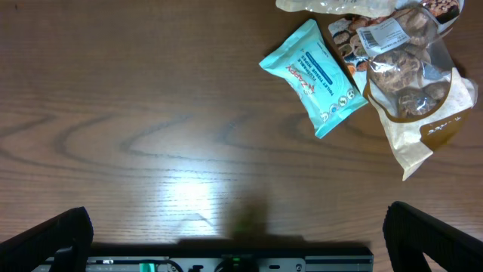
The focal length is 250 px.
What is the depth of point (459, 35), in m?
0.319
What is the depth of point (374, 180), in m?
0.356
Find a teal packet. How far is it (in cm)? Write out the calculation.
Pixel: (300, 63)
Edge pixels: (285, 41), (347, 117)
Apparent size = √((347 - 285)² + (117 - 41)²) = 98 px
Actual size ≈ 12.6 cm
Depth = focal length × actual size / apparent size = 250 × 12.6 / 98 = 32.1 cm
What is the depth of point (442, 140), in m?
0.291
